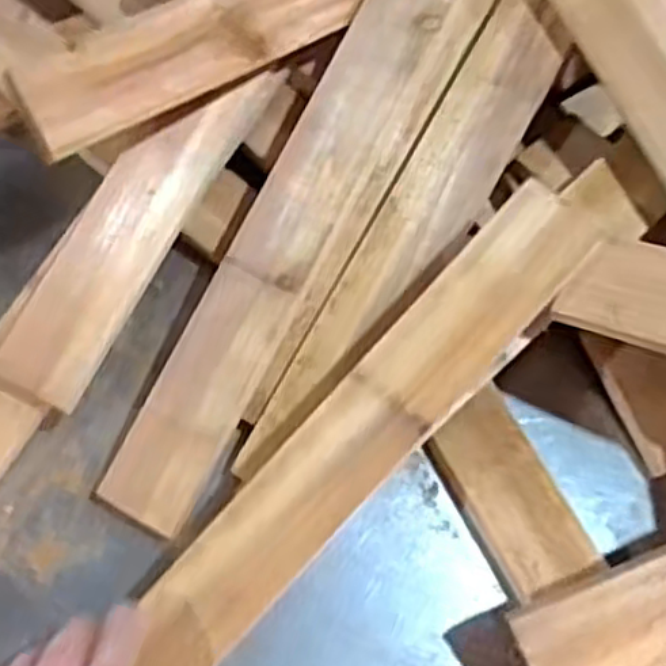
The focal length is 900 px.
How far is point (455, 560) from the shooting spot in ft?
1.97

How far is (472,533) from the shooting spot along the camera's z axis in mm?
605

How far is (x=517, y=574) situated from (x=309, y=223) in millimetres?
273

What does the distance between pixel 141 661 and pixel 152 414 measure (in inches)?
6.49

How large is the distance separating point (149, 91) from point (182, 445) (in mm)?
231

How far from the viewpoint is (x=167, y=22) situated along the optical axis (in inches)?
22.98

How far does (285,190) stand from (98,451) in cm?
22.5

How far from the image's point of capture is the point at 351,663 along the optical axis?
56.9 centimetres

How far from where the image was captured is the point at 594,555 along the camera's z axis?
0.59m

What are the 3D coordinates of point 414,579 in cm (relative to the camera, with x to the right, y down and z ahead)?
(5.4, 16.6, 59.4)

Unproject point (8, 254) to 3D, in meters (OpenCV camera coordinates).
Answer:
(-0.253, -0.061, 0.692)

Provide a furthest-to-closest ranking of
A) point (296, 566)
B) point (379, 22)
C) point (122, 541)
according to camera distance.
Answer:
point (379, 22) → point (122, 541) → point (296, 566)

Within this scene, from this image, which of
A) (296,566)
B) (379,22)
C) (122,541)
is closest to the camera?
(296,566)

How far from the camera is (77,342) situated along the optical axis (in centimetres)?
59.1

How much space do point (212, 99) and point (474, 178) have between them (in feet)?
0.63

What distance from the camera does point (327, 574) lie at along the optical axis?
0.59 metres

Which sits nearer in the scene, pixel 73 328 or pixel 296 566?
pixel 296 566

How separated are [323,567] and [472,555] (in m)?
0.10

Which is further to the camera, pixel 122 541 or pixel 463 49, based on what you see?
pixel 463 49

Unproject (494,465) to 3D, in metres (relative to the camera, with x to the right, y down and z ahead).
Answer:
(0.110, 0.091, 0.612)

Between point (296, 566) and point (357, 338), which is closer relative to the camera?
point (296, 566)

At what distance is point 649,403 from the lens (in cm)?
64.3

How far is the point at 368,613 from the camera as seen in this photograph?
58.1 centimetres
